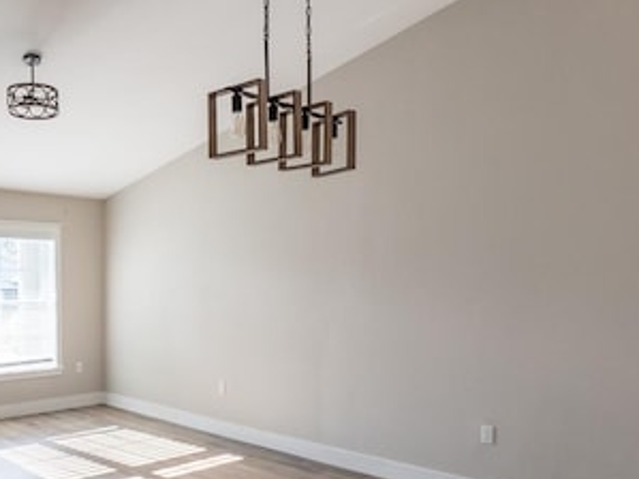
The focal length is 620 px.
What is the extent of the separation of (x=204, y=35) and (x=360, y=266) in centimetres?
200

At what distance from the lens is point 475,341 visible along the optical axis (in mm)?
4330

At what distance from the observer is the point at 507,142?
4328mm

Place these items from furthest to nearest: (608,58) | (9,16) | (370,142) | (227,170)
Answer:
(227,170), (370,142), (608,58), (9,16)

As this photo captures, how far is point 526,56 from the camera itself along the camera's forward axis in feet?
14.1

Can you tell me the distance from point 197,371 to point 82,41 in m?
3.29

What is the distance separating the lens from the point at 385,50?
15.9ft

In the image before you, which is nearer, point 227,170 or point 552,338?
point 552,338

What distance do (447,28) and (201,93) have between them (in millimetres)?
1825

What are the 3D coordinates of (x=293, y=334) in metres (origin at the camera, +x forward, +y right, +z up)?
(5.21, -0.24, -0.81)

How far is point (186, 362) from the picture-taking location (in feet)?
19.7

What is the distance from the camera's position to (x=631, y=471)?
3.81m

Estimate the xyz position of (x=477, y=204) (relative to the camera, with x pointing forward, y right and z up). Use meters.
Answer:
(4.41, 0.98, 0.21)

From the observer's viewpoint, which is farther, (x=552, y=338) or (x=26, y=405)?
(x=26, y=405)

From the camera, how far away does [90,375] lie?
6823 millimetres

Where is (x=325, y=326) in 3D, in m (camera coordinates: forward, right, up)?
(5.01, 0.02, -0.70)

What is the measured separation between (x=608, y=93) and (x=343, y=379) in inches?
99.3

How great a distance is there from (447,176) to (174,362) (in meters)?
3.29

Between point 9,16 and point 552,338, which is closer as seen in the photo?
point 9,16

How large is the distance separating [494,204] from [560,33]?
105 cm

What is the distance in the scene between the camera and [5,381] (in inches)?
236

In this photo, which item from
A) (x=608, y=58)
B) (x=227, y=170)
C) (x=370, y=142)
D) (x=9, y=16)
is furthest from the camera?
(x=227, y=170)

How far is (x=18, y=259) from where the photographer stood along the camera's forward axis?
6313 millimetres
